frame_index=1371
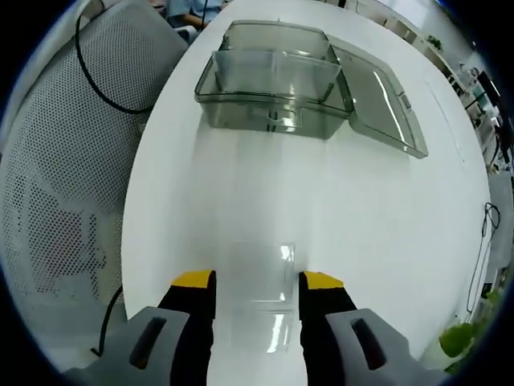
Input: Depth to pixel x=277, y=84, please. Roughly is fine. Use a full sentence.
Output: The distance between the lens and pixel x=277, y=84 is 139 millimetres.
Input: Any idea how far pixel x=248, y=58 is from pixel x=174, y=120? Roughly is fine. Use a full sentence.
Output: The distance separating pixel x=248, y=58 and pixel x=174, y=120 is roughly 94 millimetres.
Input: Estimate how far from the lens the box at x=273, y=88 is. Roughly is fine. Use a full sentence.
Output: The camera is separated from the box at x=273, y=88 by 145 millimetres.
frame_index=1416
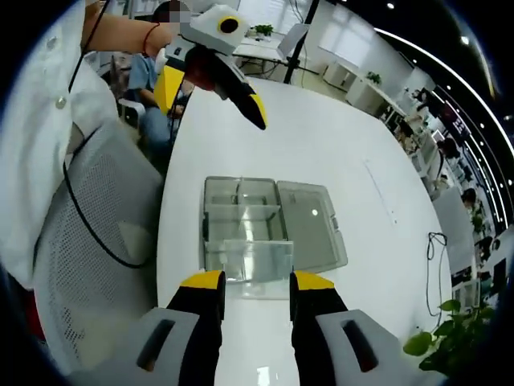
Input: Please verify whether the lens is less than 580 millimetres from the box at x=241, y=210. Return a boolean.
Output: true
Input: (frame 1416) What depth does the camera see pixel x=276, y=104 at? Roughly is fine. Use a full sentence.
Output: Measured from the camera, pixel x=276, y=104 is 532 millimetres away.
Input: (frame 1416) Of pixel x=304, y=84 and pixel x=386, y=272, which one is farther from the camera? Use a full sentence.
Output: Checking pixel x=386, y=272 against pixel x=304, y=84, the farther from the camera turns out to be pixel x=304, y=84.
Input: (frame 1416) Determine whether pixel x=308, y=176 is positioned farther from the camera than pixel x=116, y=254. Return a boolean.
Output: true
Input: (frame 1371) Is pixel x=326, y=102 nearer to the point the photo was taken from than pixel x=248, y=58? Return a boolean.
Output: false
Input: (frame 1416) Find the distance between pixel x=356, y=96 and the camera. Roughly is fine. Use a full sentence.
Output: Pixel x=356, y=96 is at a depth of 2756 millimetres.
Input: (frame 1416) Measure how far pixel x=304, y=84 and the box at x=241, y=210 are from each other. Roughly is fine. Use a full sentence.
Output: In the real scene, pixel x=304, y=84 and the box at x=241, y=210 are separated by 3680 millimetres, point to point.
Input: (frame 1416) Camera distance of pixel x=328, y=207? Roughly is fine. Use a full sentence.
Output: Pixel x=328, y=207 lies at roughly 309 millimetres from the camera.
